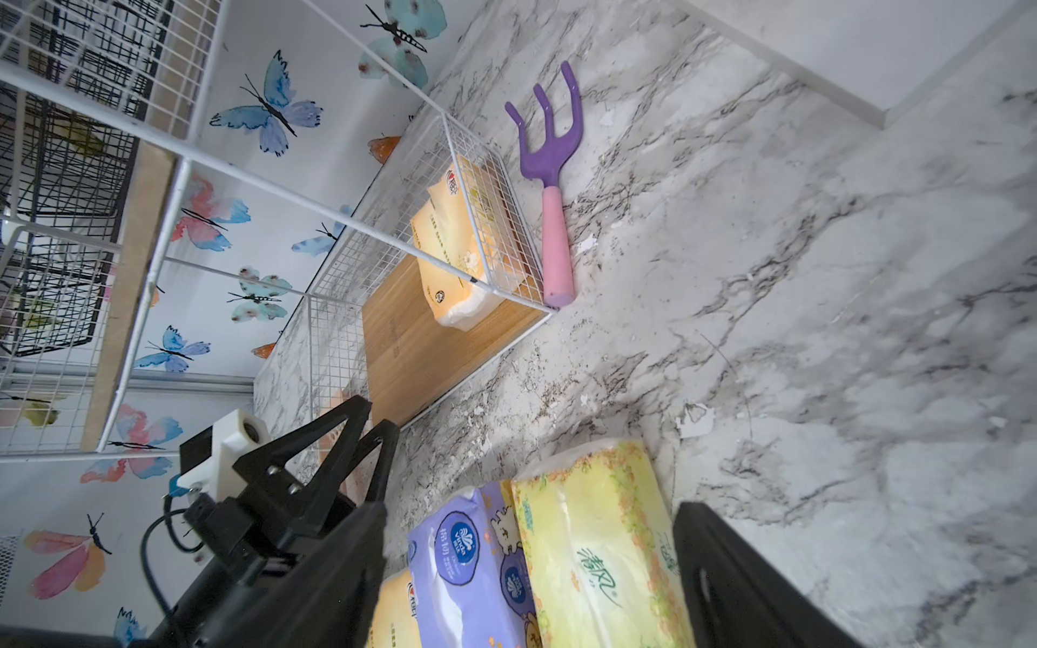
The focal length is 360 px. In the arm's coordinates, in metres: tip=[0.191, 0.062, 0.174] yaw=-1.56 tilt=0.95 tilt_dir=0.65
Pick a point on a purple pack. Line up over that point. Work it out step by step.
Purple pack: pixel (477, 608)
Going straight down, the gripper lands at: (701, 469)
Gap right in the picture ≈ -0.136 m
Gap up in the picture ≈ -0.091 m
Picture right, in the arm's axes = (cos(yaw), sin(yaw)) = (cos(-1.56), sin(-1.56)) = (0.011, -1.000)
Picture up, in the arm's axes = (-sin(yaw), cos(yaw)) = (1.000, 0.011)
Move = gap right × picture right + gap up × picture up = -0.136 × (0.011, -1.000) + (-0.091) × (1.000, 0.011) = (-0.092, 0.135) m
New position = tip + move = (0.191, 0.062) + (-0.092, 0.135) = (0.099, 0.197) m
Distance to move = √((-0.092)² + 0.135²) = 0.163 m
Lined up already (within 0.02 m)? 0.163 ≥ 0.02, so no
